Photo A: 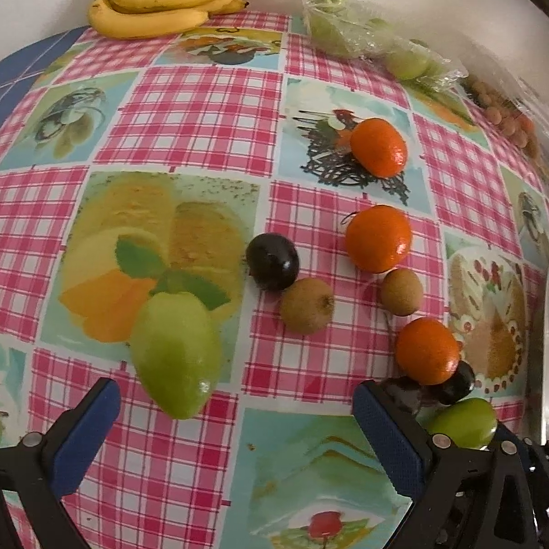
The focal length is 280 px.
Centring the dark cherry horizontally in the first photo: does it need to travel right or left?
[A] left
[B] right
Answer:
[A] left
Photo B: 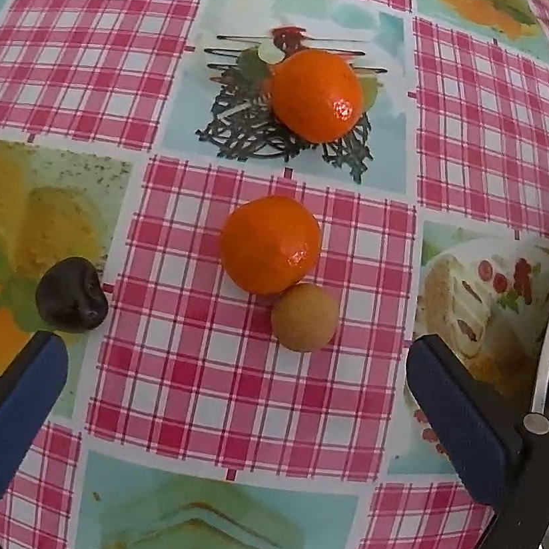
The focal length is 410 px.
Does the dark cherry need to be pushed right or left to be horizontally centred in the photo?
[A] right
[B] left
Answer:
[A] right
